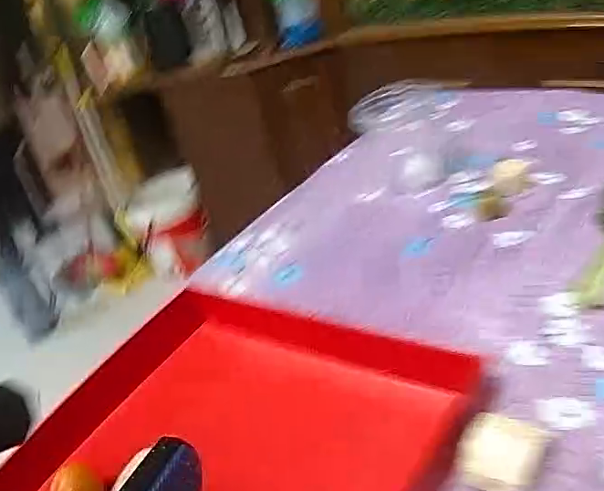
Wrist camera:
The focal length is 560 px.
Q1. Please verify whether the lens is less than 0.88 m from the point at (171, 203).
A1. No.

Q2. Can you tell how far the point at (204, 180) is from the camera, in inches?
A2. 72.5 in.

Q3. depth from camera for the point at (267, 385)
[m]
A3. 0.338 m.

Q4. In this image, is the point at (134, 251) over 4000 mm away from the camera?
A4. No.

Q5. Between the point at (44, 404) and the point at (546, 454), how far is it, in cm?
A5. 182.3 cm.

